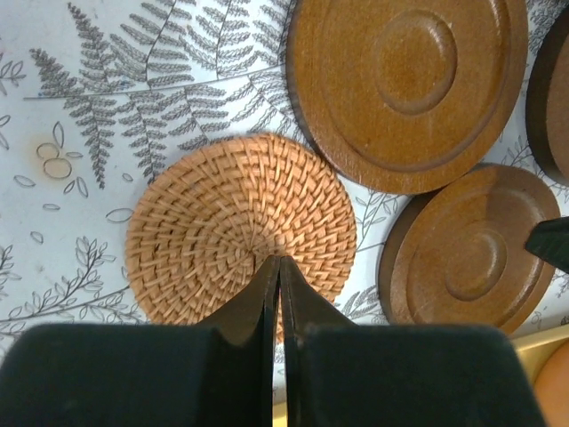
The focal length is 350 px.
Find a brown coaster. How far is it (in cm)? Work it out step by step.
Position in the image: (548, 88)
Endpoints: (547, 33), (547, 175)
Size in pixels = 175 - 33 = 142 px
Physical size: about 7.1 cm
Distance from the camera = focal length * physical size / size in pixels = 350 * 7.1 / 142 = 17.5 cm
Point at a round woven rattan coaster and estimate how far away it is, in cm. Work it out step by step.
Position in the image: (242, 200)
Endpoints: (126, 245), (351, 208)
Size in pixels = sqrt((351 - 126)^2 + (245 - 208)^2) = 228 px
Physical size: about 9.4 cm
Distance from the camera = focal length * physical size / size in pixels = 350 * 9.4 / 228 = 14.4 cm
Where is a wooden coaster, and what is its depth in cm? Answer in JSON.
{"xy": [404, 88], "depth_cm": 14.5}
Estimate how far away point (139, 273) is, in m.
0.13
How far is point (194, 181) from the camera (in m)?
0.13
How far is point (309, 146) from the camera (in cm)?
14.7
